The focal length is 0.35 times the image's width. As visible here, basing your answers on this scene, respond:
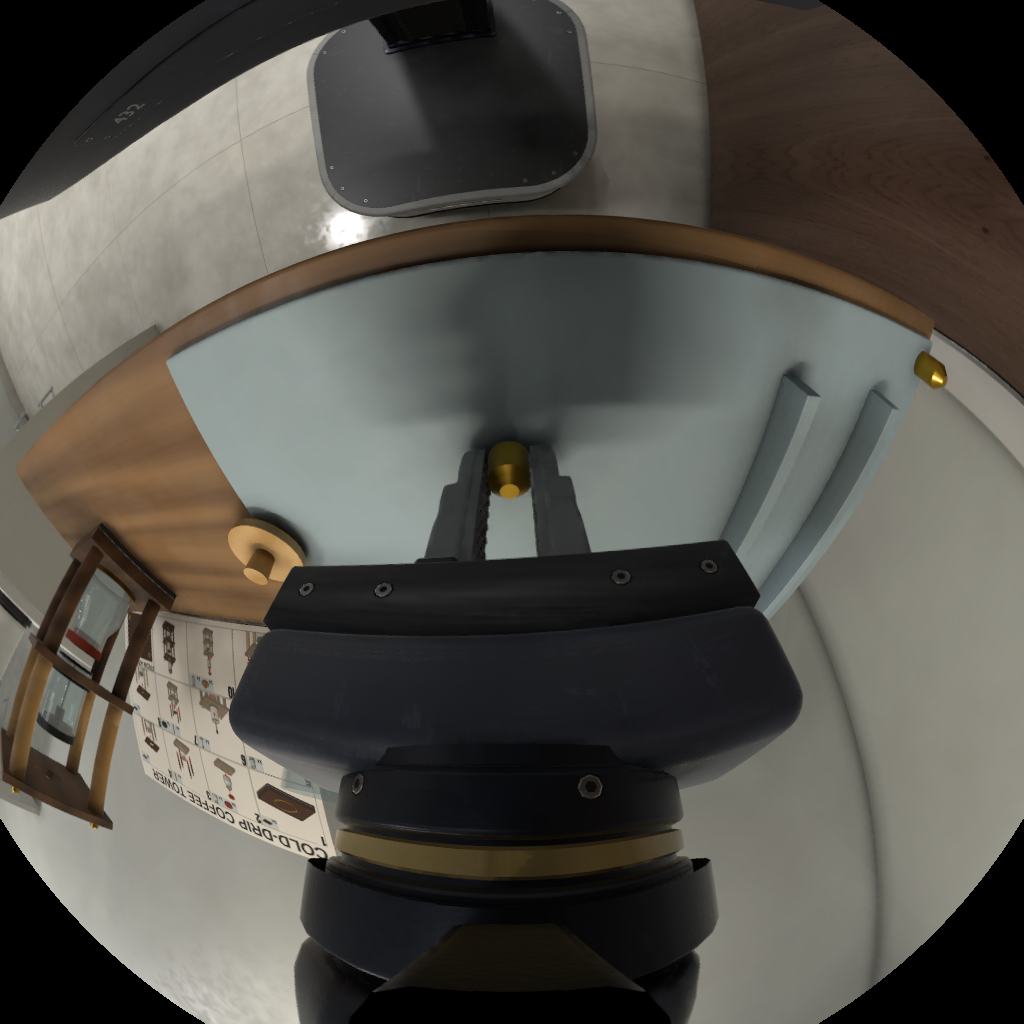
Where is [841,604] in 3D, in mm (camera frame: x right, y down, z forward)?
(542, 152, 401)

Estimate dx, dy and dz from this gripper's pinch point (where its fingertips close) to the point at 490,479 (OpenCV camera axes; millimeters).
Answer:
(-8, 7, -13)

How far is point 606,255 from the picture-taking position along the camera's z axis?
102mm

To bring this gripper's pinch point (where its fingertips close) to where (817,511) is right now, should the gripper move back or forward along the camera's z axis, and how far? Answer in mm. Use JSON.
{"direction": "forward", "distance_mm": 28}

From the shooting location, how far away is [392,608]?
2.71 inches

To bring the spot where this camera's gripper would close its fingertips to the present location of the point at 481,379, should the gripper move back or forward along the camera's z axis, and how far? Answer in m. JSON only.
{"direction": "back", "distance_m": 0.024}

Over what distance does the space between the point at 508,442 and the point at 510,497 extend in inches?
1.01

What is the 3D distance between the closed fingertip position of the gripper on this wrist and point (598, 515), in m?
0.06

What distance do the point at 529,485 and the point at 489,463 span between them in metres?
0.02

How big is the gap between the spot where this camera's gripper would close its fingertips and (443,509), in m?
0.05

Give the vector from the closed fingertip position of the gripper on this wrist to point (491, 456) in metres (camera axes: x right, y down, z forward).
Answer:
(-0.008, -0.004, -0.006)

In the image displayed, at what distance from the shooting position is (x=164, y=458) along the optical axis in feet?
0.53

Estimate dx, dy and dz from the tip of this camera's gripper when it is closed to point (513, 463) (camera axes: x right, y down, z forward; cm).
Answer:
(0.2, 0.1, -1.6)

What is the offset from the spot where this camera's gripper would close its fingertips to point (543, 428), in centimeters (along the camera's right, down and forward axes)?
(1.5, -1.6, -0.7)

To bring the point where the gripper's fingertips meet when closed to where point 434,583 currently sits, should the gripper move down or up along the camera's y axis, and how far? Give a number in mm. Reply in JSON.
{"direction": "down", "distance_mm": 36}

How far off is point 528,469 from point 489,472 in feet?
0.05

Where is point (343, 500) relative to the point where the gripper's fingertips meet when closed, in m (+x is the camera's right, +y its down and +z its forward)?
(-0.092, 0.014, 0.021)

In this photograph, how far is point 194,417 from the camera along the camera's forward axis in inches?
5.35

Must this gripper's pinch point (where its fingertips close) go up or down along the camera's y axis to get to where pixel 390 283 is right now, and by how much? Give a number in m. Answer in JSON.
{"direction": "up", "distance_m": 0.063}

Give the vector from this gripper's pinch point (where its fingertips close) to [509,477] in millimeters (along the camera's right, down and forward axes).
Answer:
(0, 7, -17)
